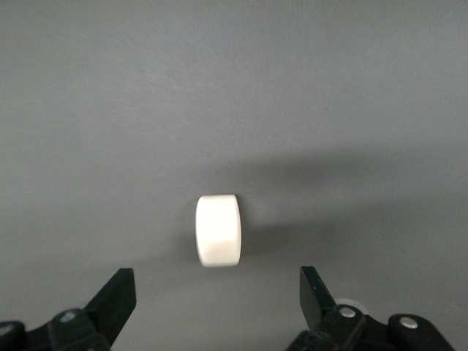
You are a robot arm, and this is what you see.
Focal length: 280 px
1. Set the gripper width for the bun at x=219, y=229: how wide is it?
3.7 cm
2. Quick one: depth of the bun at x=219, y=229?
23.0 cm
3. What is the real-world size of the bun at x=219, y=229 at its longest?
6.1 cm
